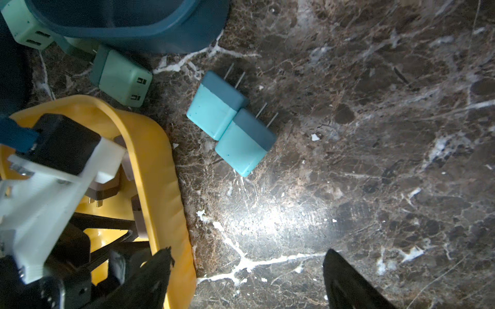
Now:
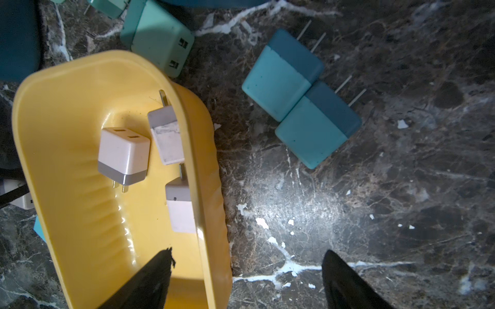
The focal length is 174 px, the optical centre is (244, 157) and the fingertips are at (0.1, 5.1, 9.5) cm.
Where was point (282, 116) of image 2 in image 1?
[219, 136]
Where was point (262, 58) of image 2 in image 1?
[198, 92]
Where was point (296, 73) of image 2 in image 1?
[223, 103]
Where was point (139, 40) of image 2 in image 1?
[104, 81]
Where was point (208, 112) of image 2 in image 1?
[165, 134]
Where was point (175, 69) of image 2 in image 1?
[137, 100]
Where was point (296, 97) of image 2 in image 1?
[226, 122]
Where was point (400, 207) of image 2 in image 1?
[323, 204]
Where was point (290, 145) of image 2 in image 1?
[226, 158]
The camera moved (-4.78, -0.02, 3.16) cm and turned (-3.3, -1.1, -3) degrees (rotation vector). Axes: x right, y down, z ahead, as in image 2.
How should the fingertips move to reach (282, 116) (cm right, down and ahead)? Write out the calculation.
Same point in image 1: (219, 136)
Lens distortion: small
Corrected for the turn = (219, 136) rotated by (3.3, 1.1, 3) degrees = (224, 125)
Disparity in x = 224 - 282 = -58 px
Pixels from centre = 224 - 244 = -20 px
Depth = (focal length * move right - pixels from centre * move ahead) / disparity = (174 * (-4.78) - (-20) * 3.16) / (-58) = (-831.72 - (-63.2)) / (-58) = -768.52 / (-58) = 13.3 cm
Right of the camera: about 2.9 cm
Down from the camera: about -2.9 cm
From the fingertips = (right, down, depth) - fingertips = (2.9, -2.9, 13.3) - (0.1, 5.1, 9.5) = (2.8, -8.0, 3.8) cm
Is that point where the fingertips would close? no
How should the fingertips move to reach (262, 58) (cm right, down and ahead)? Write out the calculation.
Same point in image 1: (198, 92)
Lens distortion: small
Corrected for the turn = (198, 92) rotated by (3.3, 1.1, 3) degrees = (204, 78)
Disparity in x = 204 - 262 = -58 px
Pixels from centre = 204 - 244 = -40 px
Depth = (focal length * move right - pixels from centre * move ahead) / disparity = (174 * (-4.78) - (-40) * 3.16) / (-58) = (-831.72 - (-126.4)) / (-58) = -705.32 / (-58) = 12.2 cm
Right of the camera: about 1.2 cm
Down from the camera: about -6.5 cm
From the fingertips = (right, down, depth) - fingertips = (1.2, -6.5, 12.2) - (0.1, 5.1, 9.5) = (1.1, -11.6, 2.7) cm
Is that point where the fingertips would close? no
